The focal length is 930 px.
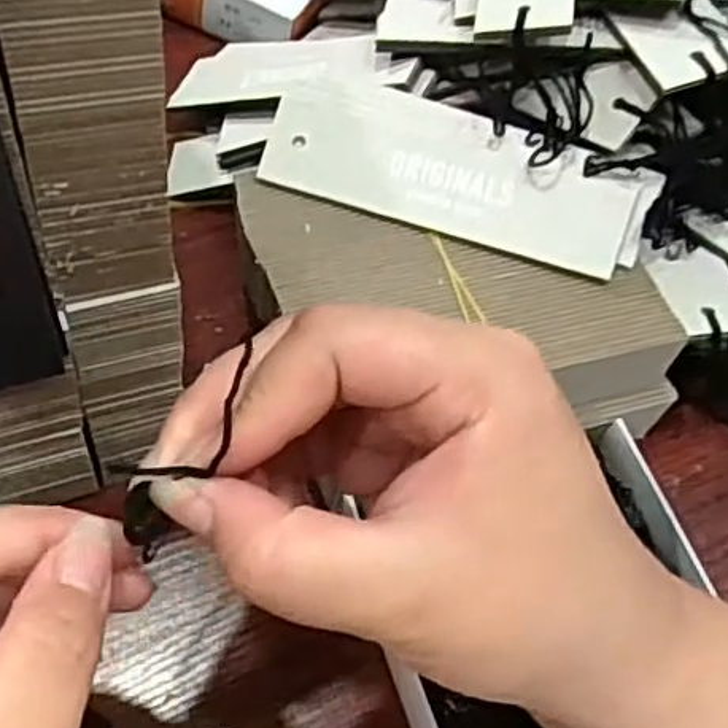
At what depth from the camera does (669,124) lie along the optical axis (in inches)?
13.03

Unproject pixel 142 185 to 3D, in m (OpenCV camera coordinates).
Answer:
(-0.053, -0.043, 0.219)

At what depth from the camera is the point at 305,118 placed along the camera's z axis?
32.8cm

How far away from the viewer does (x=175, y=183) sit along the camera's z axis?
1.317 feet

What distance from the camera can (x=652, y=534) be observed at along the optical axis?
0.33 meters

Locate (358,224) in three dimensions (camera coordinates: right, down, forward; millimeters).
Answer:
(-2, -49, 327)

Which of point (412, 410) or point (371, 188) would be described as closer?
point (412, 410)

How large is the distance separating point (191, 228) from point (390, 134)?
0.365 feet

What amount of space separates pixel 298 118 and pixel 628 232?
12.2cm

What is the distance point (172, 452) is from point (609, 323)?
0.576 ft

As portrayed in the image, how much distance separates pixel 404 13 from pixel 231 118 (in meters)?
0.09

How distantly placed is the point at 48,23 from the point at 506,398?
0.12 meters

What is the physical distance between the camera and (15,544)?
0.616ft

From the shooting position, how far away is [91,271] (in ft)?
0.77

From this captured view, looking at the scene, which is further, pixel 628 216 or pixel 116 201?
pixel 628 216

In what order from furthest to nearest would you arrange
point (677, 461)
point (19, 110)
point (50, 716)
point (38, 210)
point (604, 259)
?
point (677, 461) > point (604, 259) > point (38, 210) > point (19, 110) > point (50, 716)

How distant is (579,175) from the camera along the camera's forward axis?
0.32m

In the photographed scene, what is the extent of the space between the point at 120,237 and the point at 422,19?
0.17m

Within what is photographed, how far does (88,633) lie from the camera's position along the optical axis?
173 mm

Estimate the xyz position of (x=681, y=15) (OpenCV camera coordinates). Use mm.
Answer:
(109, -121, 329)

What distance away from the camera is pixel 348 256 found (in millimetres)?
319

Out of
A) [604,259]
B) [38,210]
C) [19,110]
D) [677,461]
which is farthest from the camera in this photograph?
[677,461]

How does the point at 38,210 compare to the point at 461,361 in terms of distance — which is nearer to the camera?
the point at 461,361
